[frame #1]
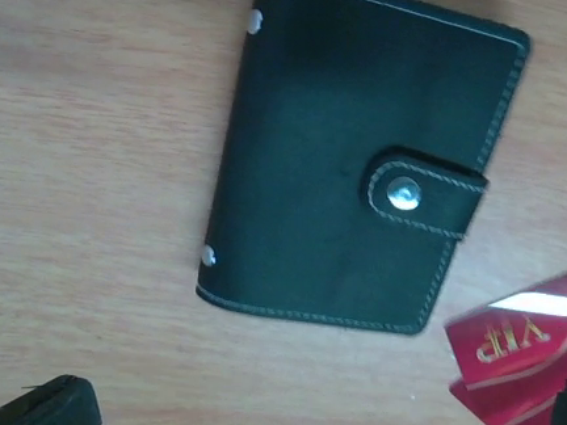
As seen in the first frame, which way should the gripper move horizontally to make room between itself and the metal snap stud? left
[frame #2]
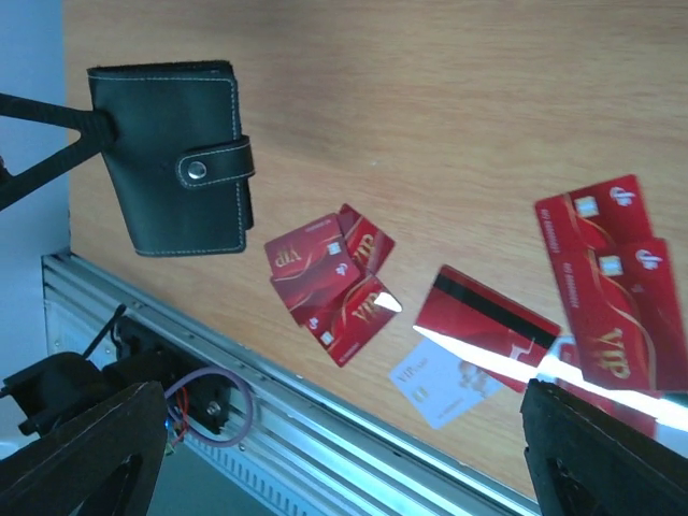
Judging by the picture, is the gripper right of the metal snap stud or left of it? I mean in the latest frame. right
